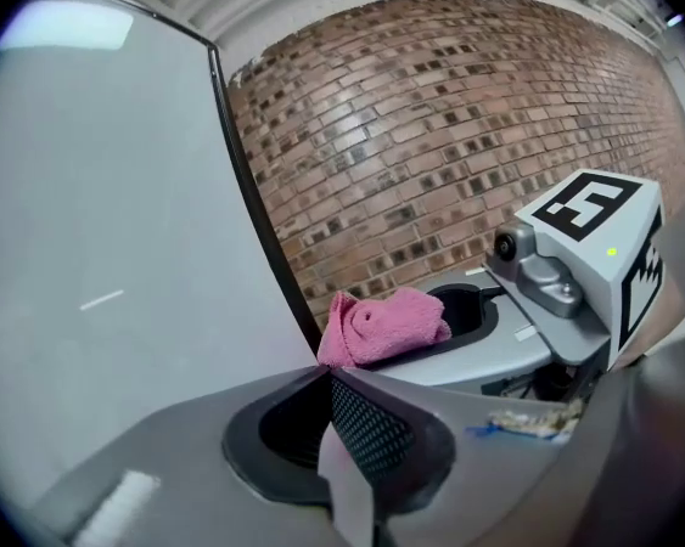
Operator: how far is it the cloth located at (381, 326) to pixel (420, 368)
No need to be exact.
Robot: approximately 3 cm
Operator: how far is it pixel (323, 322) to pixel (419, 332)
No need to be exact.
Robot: approximately 64 cm
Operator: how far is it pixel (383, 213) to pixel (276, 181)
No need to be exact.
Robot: approximately 40 cm
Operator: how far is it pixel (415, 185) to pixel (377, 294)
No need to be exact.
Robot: approximately 38 cm
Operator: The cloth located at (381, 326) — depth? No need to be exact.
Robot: approximately 9 cm
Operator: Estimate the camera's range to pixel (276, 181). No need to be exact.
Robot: approximately 61 cm
